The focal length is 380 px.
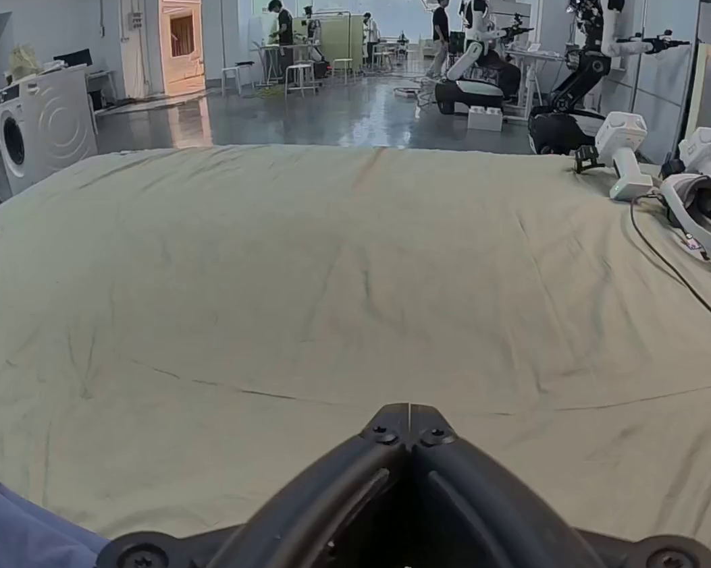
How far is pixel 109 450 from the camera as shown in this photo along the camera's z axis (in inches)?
10.58

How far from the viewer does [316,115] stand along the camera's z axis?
3871mm

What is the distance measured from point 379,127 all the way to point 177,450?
3.407 m

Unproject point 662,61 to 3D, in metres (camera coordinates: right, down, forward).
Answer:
(2.189, -1.588, 1.817)

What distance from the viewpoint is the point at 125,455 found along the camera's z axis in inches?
10.49

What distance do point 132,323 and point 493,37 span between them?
3900 millimetres

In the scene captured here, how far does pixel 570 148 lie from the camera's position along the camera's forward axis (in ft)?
6.877

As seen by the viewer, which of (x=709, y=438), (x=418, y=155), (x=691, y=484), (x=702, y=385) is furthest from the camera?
(x=418, y=155)

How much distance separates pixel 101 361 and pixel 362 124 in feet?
11.303

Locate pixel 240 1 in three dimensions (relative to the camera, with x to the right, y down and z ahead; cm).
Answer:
(-221.8, -481.9, 532.8)

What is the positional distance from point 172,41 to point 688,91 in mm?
8160

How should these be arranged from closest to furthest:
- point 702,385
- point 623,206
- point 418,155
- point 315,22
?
point 702,385, point 623,206, point 418,155, point 315,22

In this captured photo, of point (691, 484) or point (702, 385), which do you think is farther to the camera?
point (702, 385)

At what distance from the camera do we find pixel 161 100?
5661mm

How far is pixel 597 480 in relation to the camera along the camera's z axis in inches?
8.88

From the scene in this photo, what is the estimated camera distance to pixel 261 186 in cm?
73.5

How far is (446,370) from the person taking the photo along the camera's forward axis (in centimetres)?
33.6

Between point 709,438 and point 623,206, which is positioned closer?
point 709,438

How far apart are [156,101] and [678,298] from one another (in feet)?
23.393

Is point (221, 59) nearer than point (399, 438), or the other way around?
point (399, 438)

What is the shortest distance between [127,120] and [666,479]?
6322 mm

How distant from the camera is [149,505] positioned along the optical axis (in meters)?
0.233

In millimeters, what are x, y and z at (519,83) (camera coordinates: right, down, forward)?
(1811, -2258, 3633)
